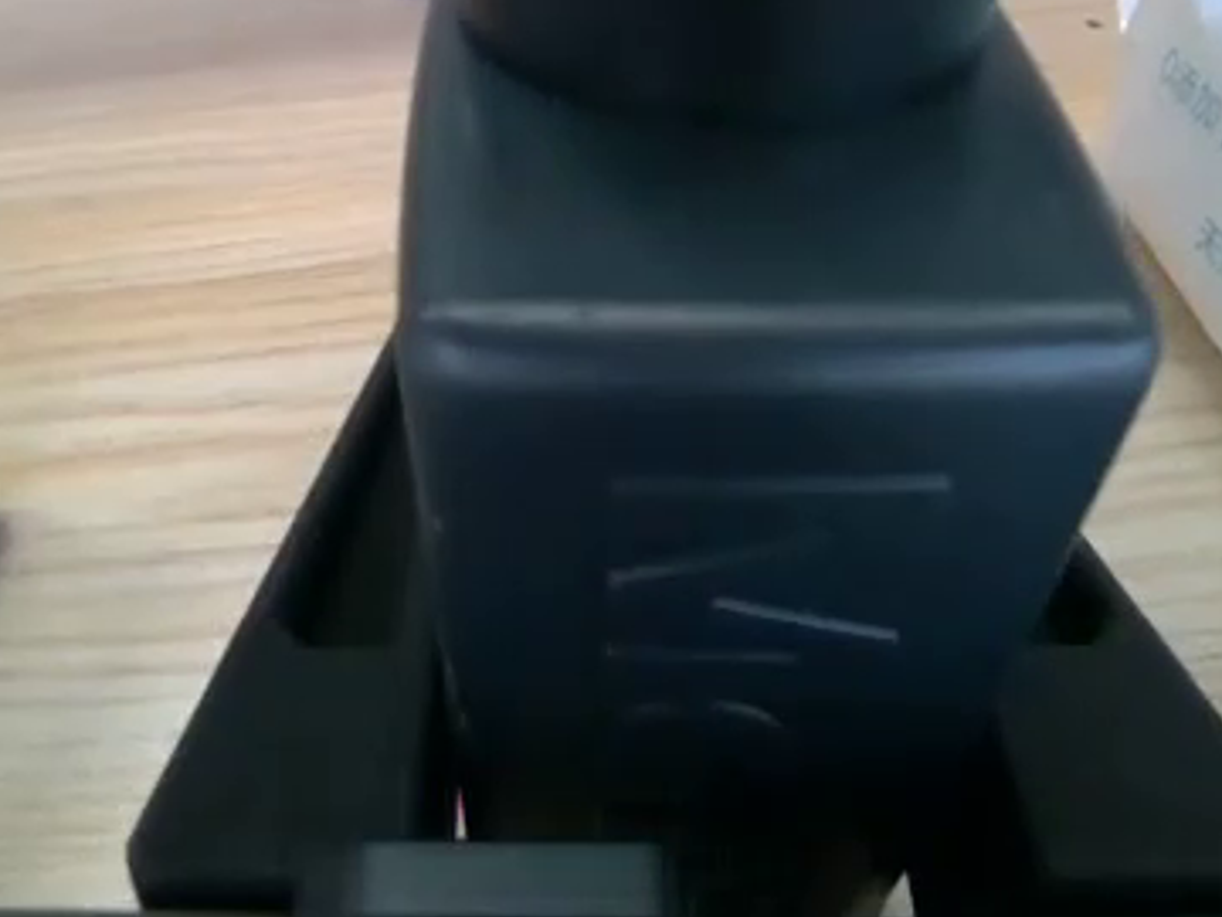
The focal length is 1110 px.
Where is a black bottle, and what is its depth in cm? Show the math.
Location: (779, 314)
Edge pixels: (402, 276), (1132, 276)
Apparent size = 1132 − 402 = 730 px
Real size ≈ 3.6 cm
Distance = focal length × real size / apparent size = 1110 × 3.6 / 730 = 5.5 cm
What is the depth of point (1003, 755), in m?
0.073
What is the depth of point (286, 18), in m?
0.301
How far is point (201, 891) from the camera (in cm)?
6.4
